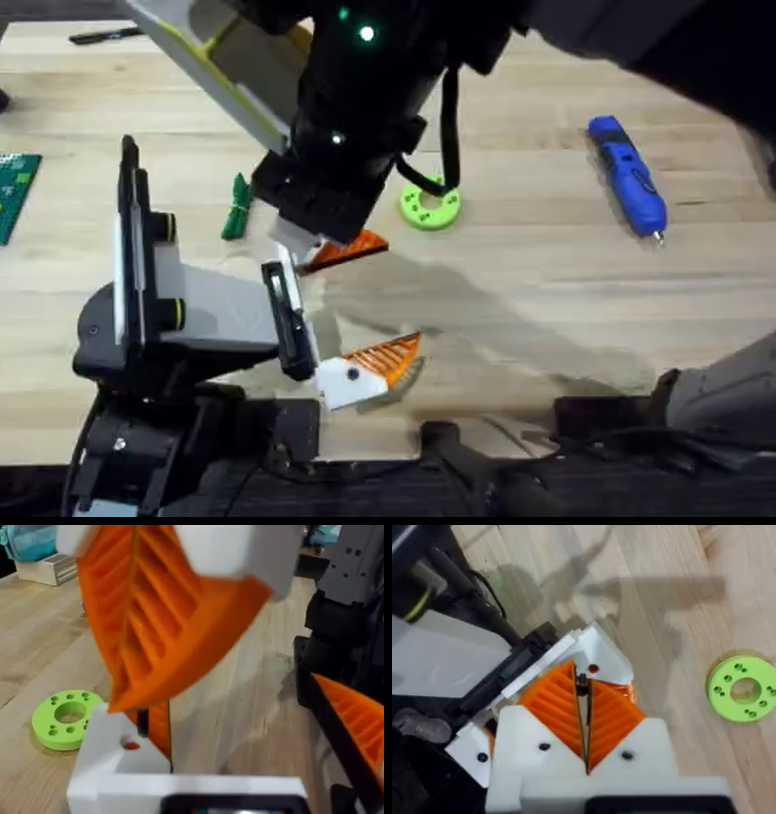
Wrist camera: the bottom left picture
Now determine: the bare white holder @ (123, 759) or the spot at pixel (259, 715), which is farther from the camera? The spot at pixel (259, 715) is further away.
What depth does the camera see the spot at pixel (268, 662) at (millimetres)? 521 mm.
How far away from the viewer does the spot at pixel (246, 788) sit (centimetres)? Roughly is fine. Close to 8 cm.
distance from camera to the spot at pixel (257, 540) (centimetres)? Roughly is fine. I'd estimate 7 cm.
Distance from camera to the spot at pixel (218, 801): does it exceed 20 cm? no
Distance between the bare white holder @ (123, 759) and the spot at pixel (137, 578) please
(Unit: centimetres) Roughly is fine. Somewhere around 9 cm.
